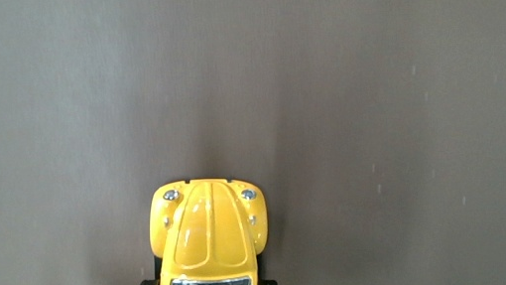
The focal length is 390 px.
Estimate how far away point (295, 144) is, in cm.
16.8
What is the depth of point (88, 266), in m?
0.16
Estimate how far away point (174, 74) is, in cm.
16.1
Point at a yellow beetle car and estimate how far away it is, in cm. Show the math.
Pixel: (207, 222)
Edge pixels: (160, 284), (257, 284)
Size in the image = 257 - 160 = 97 px
Physical size ≈ 3.5 cm
Depth = focal length · physical size / size in the image = 390 · 3.5 / 97 = 14.1 cm
